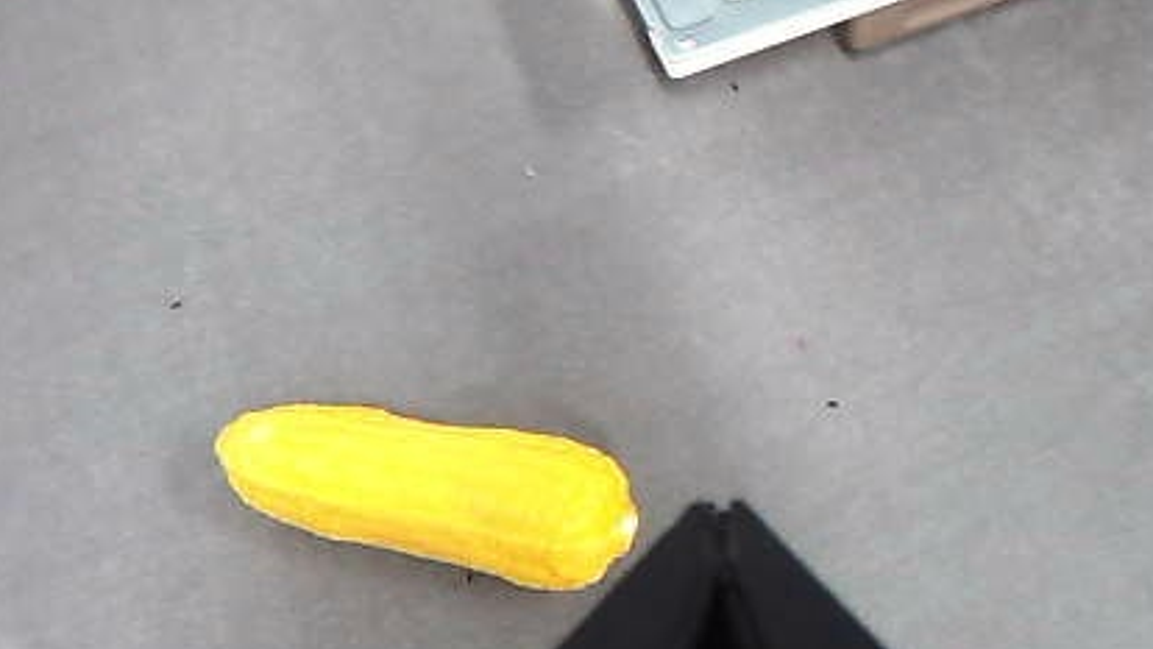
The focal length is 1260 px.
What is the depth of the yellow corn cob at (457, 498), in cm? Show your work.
True span ≈ 13.2 cm
Endpoints: (221, 462), (637, 526)
Span in the image = √((637 − 221)² + (526 − 462)²) = 421 px
Depth = focal length × true span / span in the image = 1260 × 13.2 / 421 = 39.5 cm
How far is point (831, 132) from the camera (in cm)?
47.7
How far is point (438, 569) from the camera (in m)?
0.409
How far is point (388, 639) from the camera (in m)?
0.400
